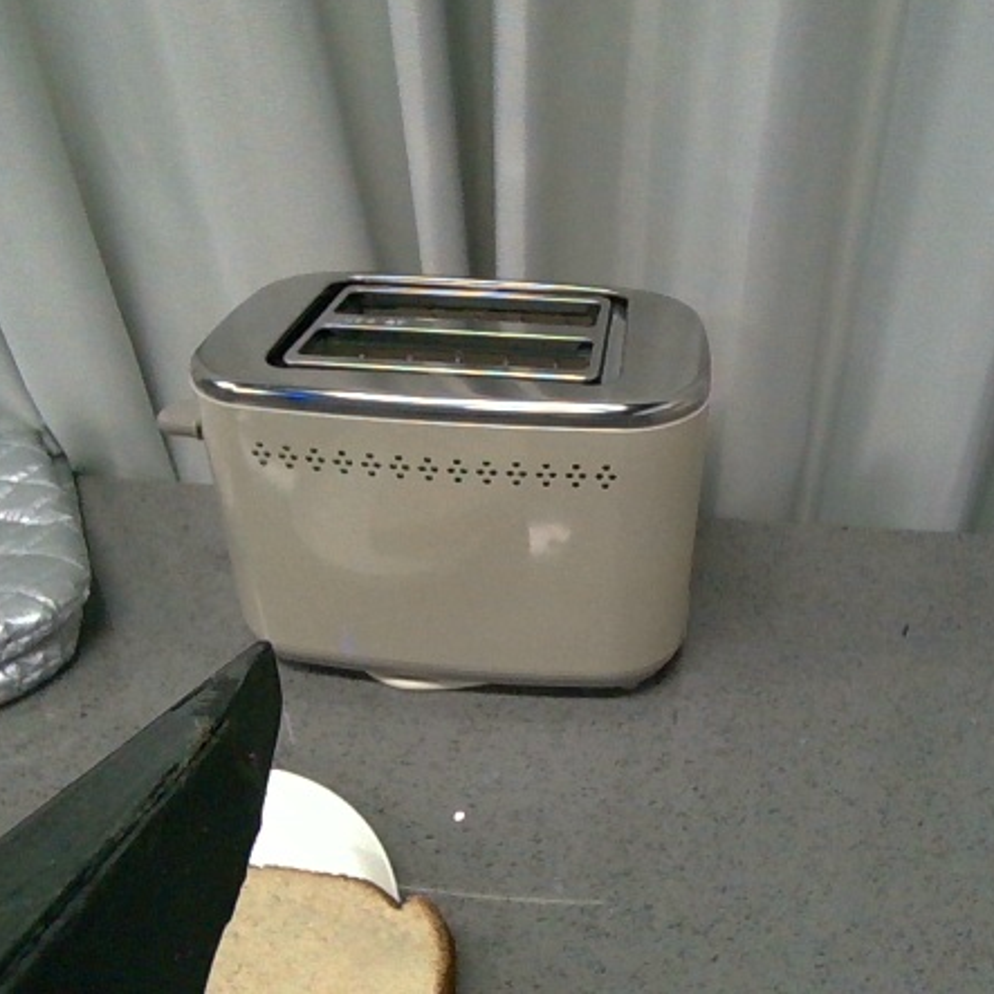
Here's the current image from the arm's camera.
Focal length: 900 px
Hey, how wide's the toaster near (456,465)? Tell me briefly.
The true width of the toaster near (456,465) is 0.232 m.
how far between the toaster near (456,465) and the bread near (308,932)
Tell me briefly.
The bread near (308,932) lies at a distance from the toaster near (456,465) of about 0.198 m.
